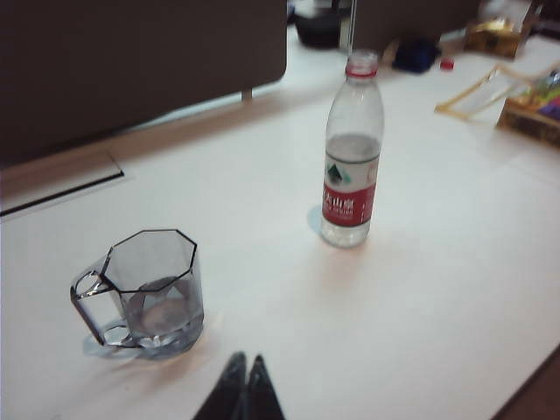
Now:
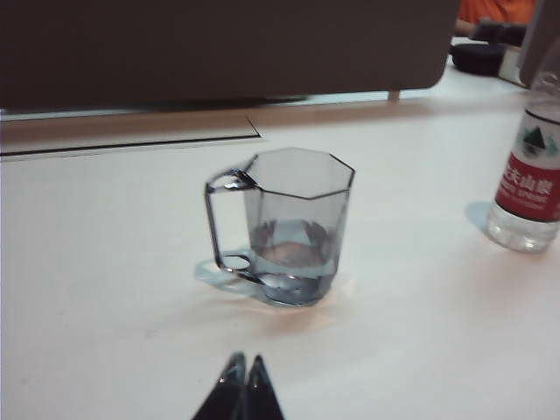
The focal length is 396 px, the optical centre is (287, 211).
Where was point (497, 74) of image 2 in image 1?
[338, 46]
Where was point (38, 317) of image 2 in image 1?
out of view
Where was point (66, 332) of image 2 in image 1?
out of view
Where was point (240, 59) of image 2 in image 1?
[83, 97]
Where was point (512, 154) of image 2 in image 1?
[324, 181]
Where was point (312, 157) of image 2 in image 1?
[159, 235]
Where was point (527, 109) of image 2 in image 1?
[324, 149]
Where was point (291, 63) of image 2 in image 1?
[138, 89]
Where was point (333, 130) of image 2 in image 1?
[194, 150]
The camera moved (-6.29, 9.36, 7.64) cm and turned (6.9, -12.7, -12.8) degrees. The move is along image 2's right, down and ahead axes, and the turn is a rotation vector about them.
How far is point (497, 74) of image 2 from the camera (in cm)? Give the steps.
Match in image 1: (338, 46)
Lens distortion: small
Without the rotation = (338, 46) rotated by (-6.9, 12.7, 12.8) degrees = (459, 116)
Shift in y = 116 - 74 = 42 px
Pixels from centre = 116 - 211 = -95 px
Depth = (focal length * move down - pixels from centre * move ahead) / shift = (396 * 9.36 - (-95) * 7.64) / 42 = (3706.56 - (-725.8)) / 42 = 4432.36 / 42 = 105.5 cm
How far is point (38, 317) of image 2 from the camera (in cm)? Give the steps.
Match in image 1: out of view, so can't triangulate
Depth ~ 29.2 cm
